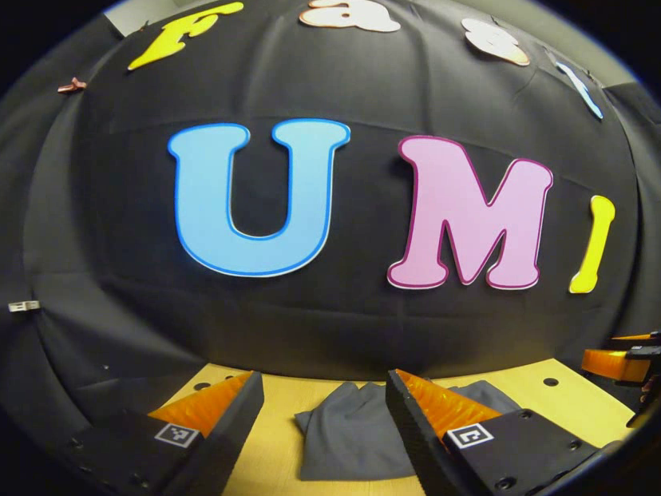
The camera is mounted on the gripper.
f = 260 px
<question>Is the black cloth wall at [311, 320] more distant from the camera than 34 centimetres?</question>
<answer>Yes</answer>
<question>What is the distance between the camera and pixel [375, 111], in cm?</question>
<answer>Around 39.0 centimetres</answer>
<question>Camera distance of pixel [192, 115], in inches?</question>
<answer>Around 15.4 inches</answer>
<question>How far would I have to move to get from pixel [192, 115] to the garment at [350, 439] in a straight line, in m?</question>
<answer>Around 0.773 metres</answer>
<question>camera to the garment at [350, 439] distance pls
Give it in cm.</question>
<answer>Around 34.5 centimetres</answer>
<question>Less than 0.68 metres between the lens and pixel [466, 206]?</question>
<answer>Yes</answer>
